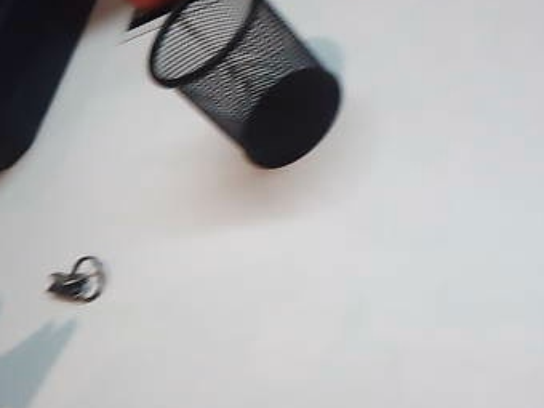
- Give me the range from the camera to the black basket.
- around 41.8 centimetres
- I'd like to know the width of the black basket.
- around 7.2 centimetres
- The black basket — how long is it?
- around 12.9 centimetres
